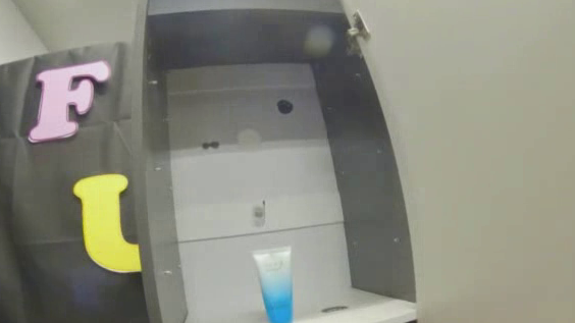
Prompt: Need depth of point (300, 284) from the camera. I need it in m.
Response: Looks like 0.696 m.

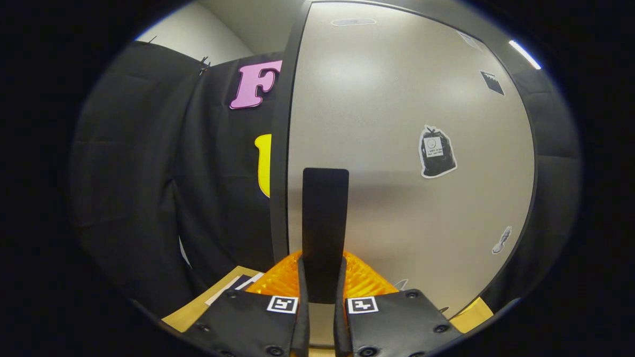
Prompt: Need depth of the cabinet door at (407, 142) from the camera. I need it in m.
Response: Looks like 0.142 m.

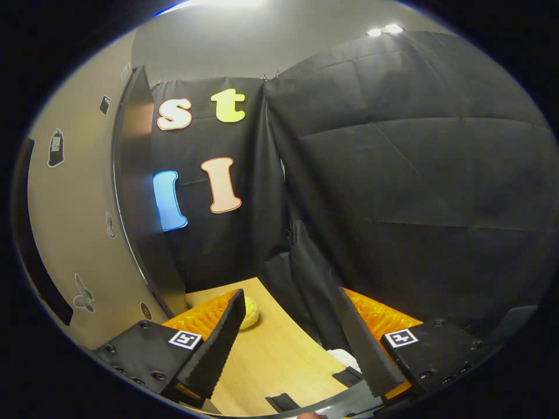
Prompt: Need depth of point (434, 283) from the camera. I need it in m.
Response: Looks like 0.395 m.

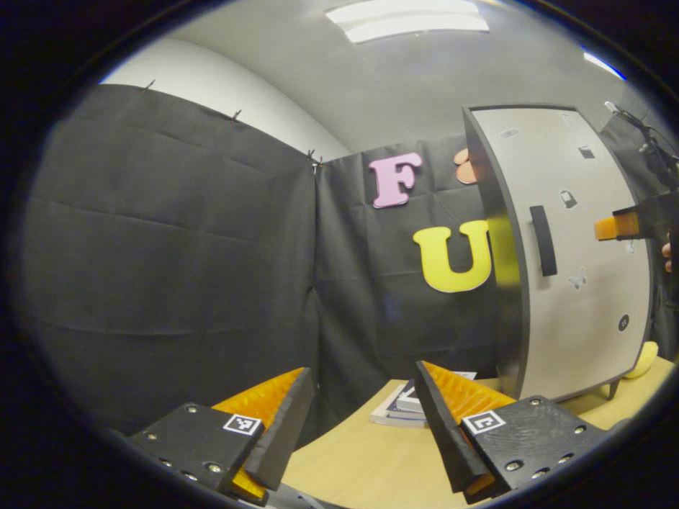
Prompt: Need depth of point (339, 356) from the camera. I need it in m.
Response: Looks like 1.111 m.

